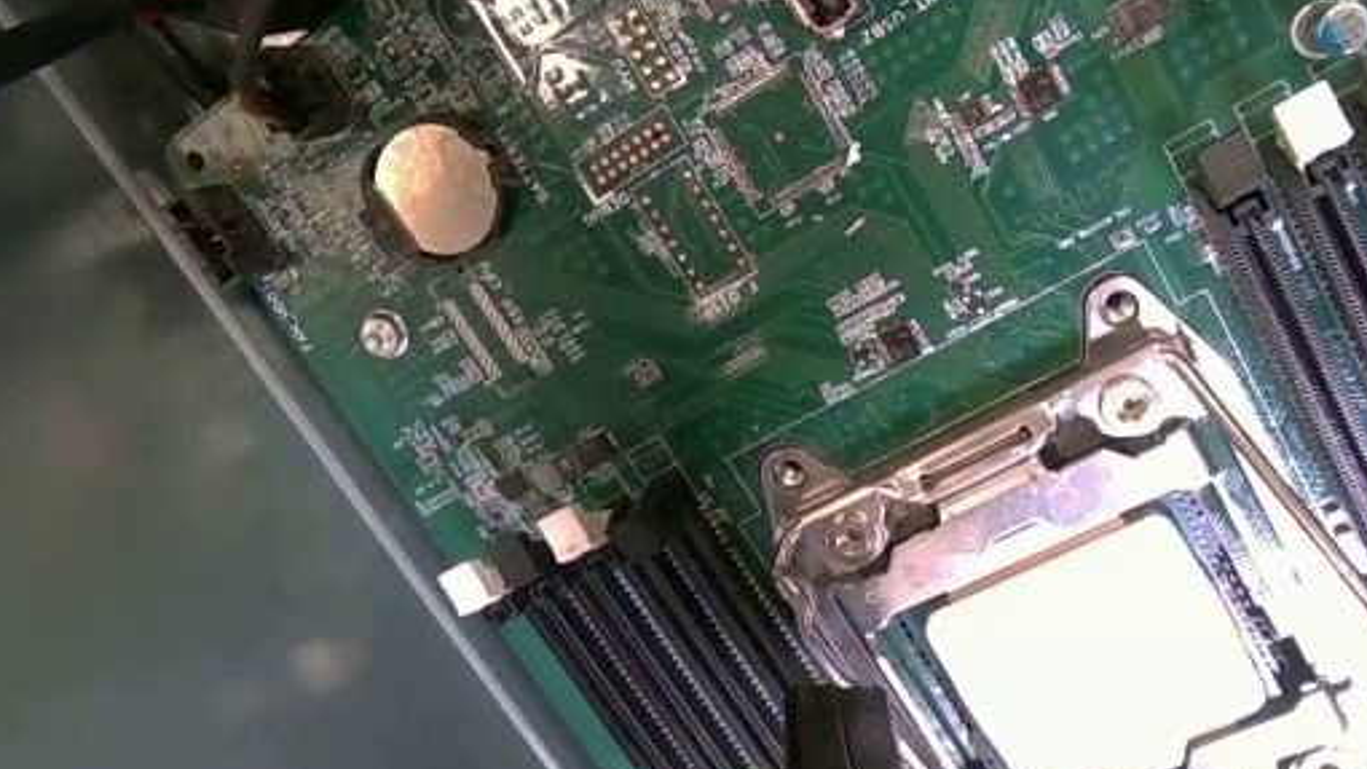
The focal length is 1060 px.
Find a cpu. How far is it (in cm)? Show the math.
Position in the image: (1100, 676)
Edges: (983, 730), (1216, 593)
Apparent span = sqrt((1216 - 983)^2 + (730 - 593)^2) = 270 px
Actual span ≈ 4.2 cm
Distance from the camera = focal length * actual span / apparent span = 1060 * 4.2 / 270 = 16.5 cm
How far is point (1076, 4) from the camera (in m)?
0.141
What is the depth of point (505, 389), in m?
0.174
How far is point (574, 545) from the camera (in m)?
0.159
